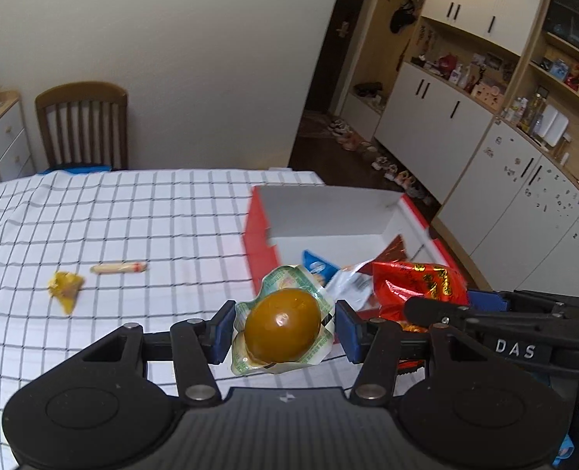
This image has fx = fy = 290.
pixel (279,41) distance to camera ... 100 centimeters.
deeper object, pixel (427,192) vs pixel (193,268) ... Pixel (427,192).
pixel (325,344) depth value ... 14 centimeters.
